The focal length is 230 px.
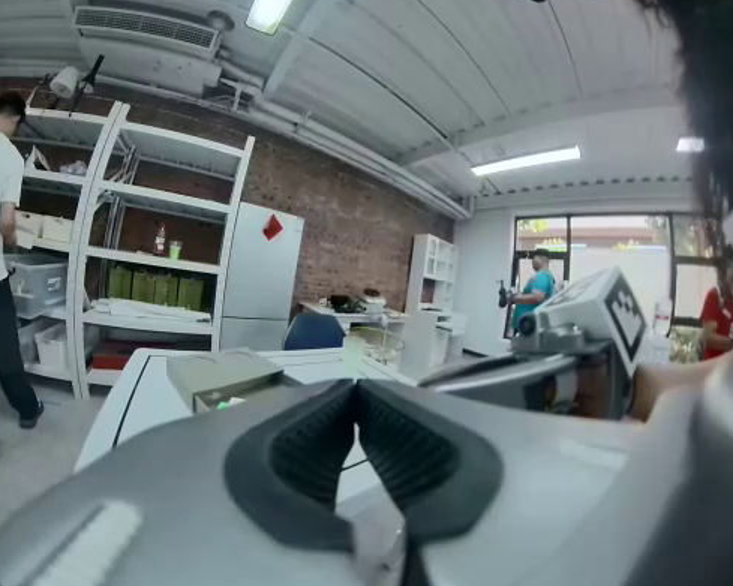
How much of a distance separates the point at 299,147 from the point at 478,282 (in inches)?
145.62

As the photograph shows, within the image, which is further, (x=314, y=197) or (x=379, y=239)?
(x=379, y=239)

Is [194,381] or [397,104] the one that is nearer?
[194,381]

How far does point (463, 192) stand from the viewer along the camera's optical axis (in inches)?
148.92

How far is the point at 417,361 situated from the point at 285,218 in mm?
2567

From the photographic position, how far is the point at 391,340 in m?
2.67

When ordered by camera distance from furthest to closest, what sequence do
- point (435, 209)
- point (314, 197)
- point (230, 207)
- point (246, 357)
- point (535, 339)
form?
point (435, 209)
point (314, 197)
point (230, 207)
point (246, 357)
point (535, 339)

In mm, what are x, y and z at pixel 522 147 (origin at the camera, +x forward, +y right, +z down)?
(2157, 1953, -1718)

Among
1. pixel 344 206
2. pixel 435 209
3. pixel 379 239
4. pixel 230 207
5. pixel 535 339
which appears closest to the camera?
pixel 535 339

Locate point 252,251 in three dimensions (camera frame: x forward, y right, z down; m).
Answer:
(1.523, -0.840, -0.301)

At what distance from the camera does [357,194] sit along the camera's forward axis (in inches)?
108.94

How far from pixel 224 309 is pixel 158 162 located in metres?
1.49

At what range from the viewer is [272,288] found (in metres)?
1.67

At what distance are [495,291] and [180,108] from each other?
16.633 feet

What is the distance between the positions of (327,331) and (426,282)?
2696mm

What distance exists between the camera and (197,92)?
1.25 m

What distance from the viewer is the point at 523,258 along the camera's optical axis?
3.60 meters

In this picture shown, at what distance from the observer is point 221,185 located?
1.75 metres

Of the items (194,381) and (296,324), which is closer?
(194,381)

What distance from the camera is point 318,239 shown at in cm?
251.4

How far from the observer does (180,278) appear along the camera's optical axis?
1395 mm

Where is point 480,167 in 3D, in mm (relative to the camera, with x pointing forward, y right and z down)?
(2218, 1328, -1403)

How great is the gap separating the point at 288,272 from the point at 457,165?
285.2 cm
